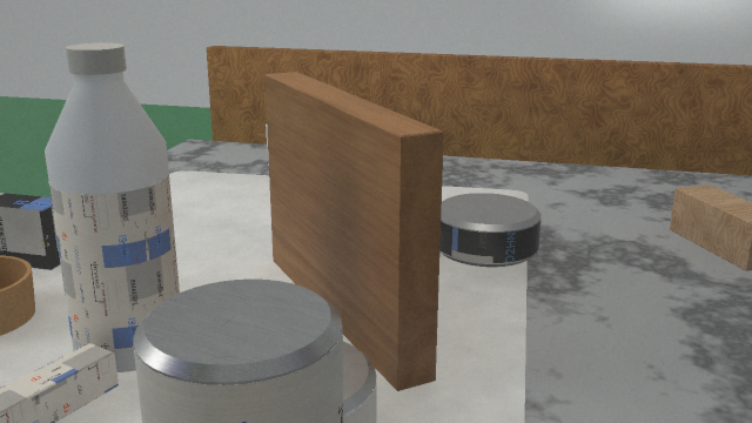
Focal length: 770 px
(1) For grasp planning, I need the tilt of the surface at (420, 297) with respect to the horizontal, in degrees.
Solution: 90 degrees.
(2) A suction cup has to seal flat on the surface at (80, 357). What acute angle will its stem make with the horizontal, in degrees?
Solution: 90 degrees.
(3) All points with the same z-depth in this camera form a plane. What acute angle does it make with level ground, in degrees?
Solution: 71 degrees.
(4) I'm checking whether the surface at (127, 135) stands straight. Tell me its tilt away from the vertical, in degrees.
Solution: 29 degrees.
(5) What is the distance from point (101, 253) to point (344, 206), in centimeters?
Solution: 13.9 cm.
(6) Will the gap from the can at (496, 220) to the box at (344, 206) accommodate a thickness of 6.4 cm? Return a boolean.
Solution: True
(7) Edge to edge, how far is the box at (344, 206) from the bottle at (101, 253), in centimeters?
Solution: 9.1 cm.
